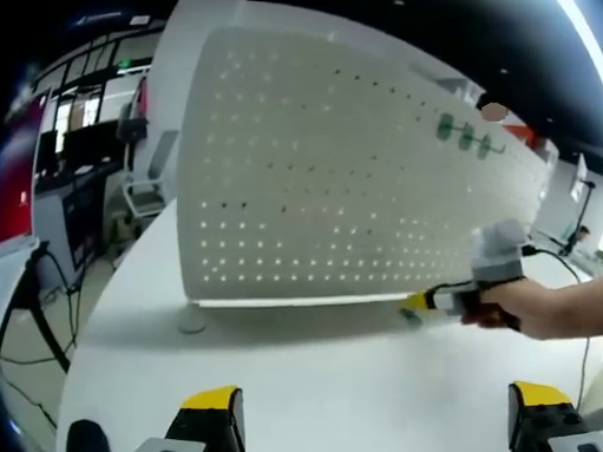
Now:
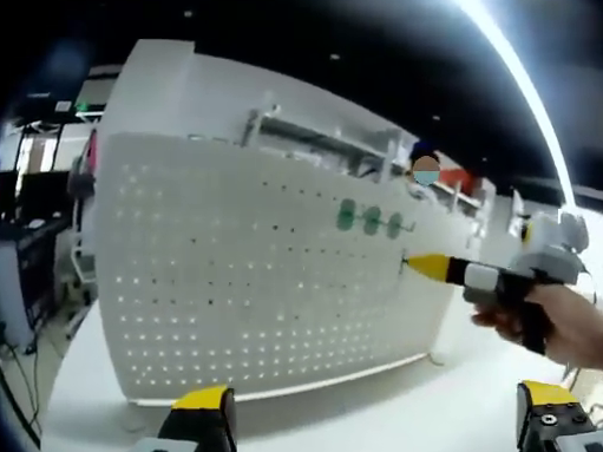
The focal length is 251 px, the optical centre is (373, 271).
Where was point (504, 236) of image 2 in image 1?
[564, 199]
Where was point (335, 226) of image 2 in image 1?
[434, 136]
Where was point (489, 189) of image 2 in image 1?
[552, 151]
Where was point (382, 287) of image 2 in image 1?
[468, 204]
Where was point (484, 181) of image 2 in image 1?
[547, 142]
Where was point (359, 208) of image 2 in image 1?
[456, 123]
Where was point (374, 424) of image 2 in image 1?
[447, 340]
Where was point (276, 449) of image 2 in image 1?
[351, 352]
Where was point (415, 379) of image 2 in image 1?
hidden
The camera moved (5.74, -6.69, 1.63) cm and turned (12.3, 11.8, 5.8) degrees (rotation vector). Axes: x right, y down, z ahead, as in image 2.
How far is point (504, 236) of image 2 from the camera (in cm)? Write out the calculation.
In image 1: (564, 199)
Lens distortion: too large to triangulate
Estimated depth ≈ 481.0 cm
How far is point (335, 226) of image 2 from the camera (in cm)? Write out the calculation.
In image 1: (434, 136)
Lens distortion: too large to triangulate
Estimated depth ≈ 35.5 cm
